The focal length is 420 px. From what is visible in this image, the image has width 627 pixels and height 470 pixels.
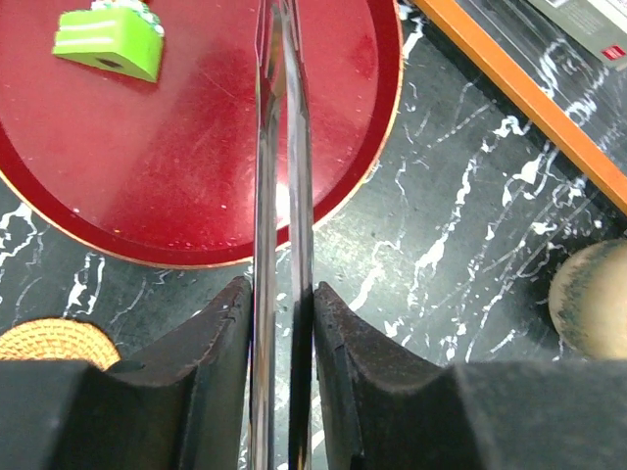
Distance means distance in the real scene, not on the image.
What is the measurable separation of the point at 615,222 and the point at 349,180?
24.8 centimetres

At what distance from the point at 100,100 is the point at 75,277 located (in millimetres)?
129

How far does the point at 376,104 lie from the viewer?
1.073 feet

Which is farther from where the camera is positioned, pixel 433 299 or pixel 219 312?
pixel 433 299

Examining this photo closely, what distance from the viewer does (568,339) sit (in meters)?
0.34

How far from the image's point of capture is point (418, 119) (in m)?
0.34

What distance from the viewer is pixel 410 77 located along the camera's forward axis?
0.34 meters

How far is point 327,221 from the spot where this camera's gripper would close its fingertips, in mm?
187

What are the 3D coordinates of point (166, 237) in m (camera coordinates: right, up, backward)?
(-0.108, -0.002, -0.303)

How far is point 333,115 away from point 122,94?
15.5 cm

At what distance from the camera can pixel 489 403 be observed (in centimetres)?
3.3

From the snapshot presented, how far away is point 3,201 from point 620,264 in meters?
0.43

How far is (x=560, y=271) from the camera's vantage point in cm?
34.7

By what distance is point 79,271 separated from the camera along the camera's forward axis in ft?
0.97

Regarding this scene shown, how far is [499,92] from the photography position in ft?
1.17

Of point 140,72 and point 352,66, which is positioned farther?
point 352,66

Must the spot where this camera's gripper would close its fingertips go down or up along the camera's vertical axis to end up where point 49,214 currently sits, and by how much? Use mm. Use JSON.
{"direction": "up", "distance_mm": 32}

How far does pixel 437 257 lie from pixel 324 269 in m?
0.09

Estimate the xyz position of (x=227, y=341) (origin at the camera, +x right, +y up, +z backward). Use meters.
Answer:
(-0.020, -0.025, -0.097)

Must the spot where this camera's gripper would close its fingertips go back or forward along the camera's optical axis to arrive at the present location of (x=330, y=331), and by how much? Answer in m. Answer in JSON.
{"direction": "back", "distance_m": 0.048}

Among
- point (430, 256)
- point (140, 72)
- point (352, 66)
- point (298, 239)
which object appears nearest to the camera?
point (298, 239)

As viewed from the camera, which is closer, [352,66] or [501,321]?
[352,66]

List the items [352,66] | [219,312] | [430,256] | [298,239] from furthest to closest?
[430,256] → [352,66] → [298,239] → [219,312]

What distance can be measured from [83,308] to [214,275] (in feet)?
0.32

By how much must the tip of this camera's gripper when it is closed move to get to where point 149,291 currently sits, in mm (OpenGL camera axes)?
(-110, -23, -158)

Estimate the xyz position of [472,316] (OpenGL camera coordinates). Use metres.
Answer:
(0.132, -0.068, -0.360)

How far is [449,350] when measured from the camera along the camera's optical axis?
35.7 centimetres
